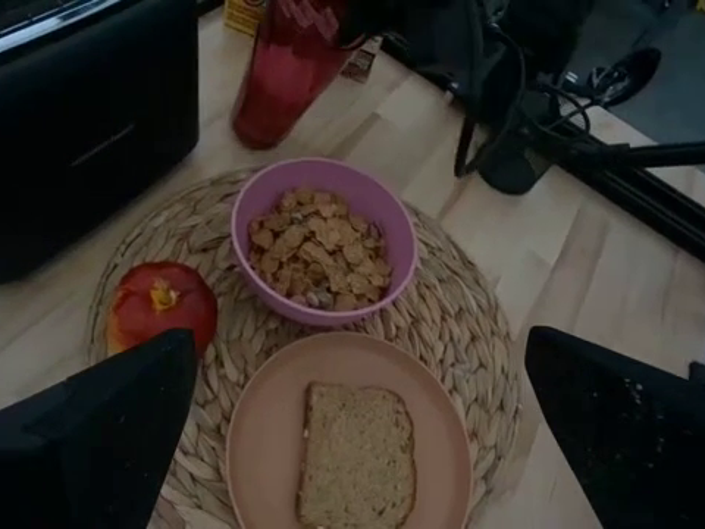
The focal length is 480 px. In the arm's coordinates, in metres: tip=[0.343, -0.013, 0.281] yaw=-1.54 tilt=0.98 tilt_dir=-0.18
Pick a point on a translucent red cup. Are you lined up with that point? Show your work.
Translucent red cup: pixel (285, 66)
Going straight down, the gripper lands at: (232, 506)
Error right in the picture ~ -0.002 m
Error up in the picture ~ 0.341 m
Picture right, in the arm's axes = (cos(yaw), sin(yaw)) = (cos(-1.54), sin(-1.54)) = (0.031, -1.000)
Picture up, in the arm's axes = (-sin(yaw), cos(yaw)) = (1.000, 0.031)
Move = error right * picture right + error up * picture up = -0.002 * (0.031, -1.000) + 0.341 * (1.000, 0.031) = (0.341, 0.013) m
New position = tip + move = (0.343, -0.013) + (0.341, 0.013) = (0.684, 0.000) m
Distance to move = sqrt(0.341**2 + 0.013**2) = 0.341 m
Lined up (within 0.02 m)? 0.341 >= 0.02, so no
